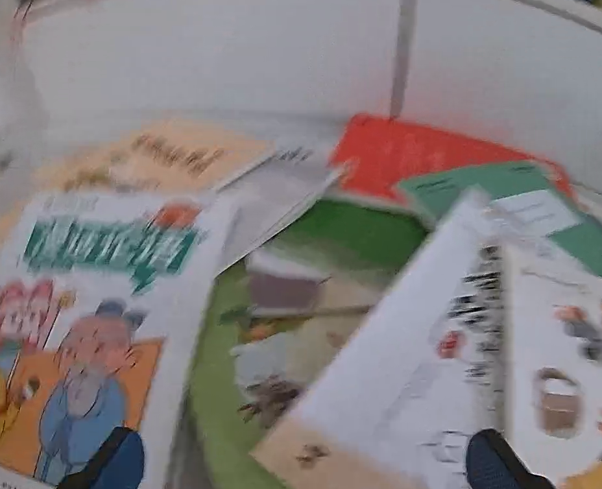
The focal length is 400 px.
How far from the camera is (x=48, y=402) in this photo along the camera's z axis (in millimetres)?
164

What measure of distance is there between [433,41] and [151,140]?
30.2 centimetres

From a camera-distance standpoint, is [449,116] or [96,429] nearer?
[96,429]

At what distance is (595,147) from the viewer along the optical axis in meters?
0.31

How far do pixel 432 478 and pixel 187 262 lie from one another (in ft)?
0.60

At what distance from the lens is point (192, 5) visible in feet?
1.11

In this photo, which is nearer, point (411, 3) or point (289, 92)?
point (411, 3)

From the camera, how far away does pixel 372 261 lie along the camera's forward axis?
0.849ft

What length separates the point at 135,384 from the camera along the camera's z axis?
176 millimetres

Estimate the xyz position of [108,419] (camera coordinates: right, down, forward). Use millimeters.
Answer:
(-91, 79, 160)

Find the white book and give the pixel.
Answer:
(394, 398)

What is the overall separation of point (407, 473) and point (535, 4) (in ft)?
1.23

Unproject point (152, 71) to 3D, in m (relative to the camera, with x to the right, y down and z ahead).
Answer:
(-0.160, -0.197, 0.395)

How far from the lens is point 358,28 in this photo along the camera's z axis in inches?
12.78

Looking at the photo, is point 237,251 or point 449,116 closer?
point 237,251

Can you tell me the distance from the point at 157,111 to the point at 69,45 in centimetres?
15.5

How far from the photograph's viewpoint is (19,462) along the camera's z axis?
0.14 m

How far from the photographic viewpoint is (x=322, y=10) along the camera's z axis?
321 mm
